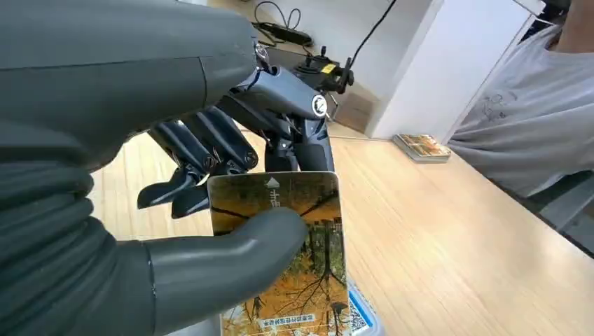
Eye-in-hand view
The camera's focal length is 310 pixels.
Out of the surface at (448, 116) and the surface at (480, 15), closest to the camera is the surface at (480, 15).
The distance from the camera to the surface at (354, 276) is 0.236 m.
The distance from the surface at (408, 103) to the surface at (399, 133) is 0.051 m.
